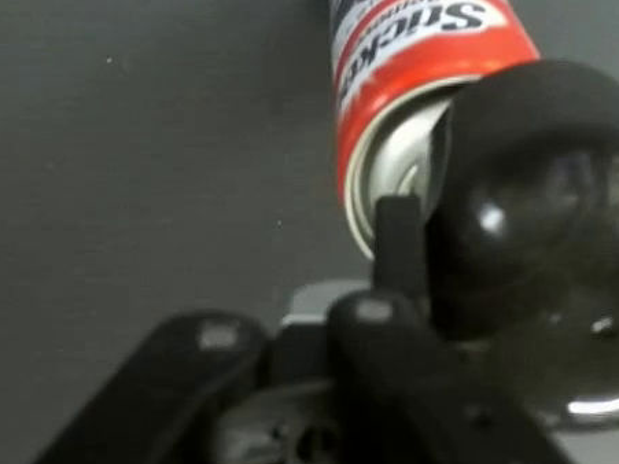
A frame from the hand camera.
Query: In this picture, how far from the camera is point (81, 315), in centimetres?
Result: 39.3cm
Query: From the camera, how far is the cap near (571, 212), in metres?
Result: 0.148m
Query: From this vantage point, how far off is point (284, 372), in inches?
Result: 4.8in
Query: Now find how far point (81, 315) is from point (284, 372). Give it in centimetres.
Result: 28.4cm
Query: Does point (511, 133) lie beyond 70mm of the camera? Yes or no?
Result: yes
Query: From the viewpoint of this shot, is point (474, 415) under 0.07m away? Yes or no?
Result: no
